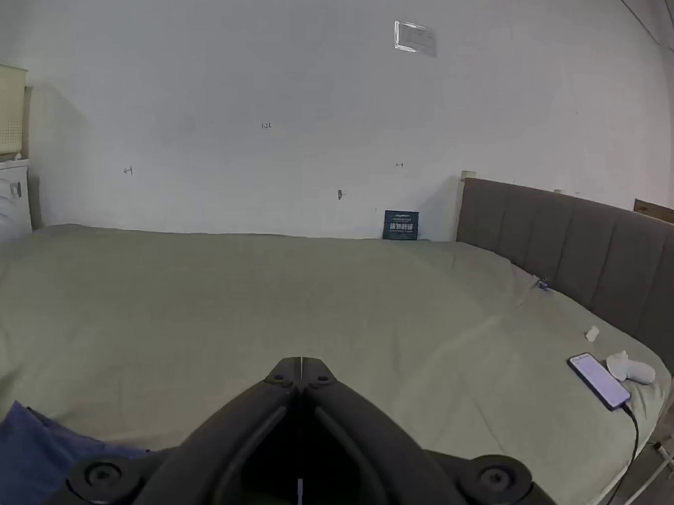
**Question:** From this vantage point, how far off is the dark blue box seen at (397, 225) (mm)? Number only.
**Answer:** 1330

